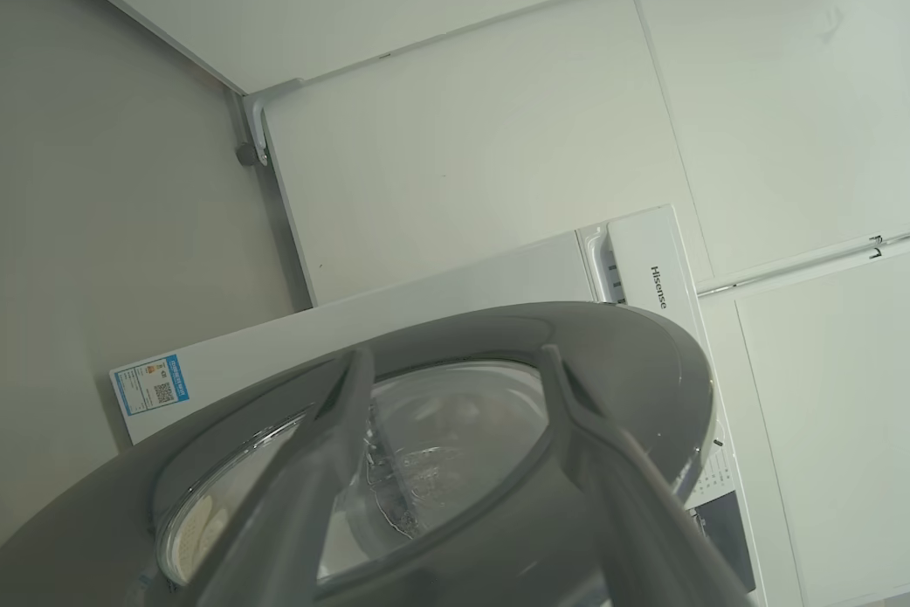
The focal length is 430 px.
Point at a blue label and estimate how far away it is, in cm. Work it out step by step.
Position in the image: (150, 383)
Endpoints: (142, 363), (157, 408)
Size in the image = √((157 - 142)² + (408 - 363)²) = 47 px
True size ≈ 5.8 cm
Depth = focal length × true size / size in the image = 430 × 5.8 / 47 = 53.1 cm
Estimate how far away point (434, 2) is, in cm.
82.7
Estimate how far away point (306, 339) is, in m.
0.50
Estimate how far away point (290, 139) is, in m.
1.01
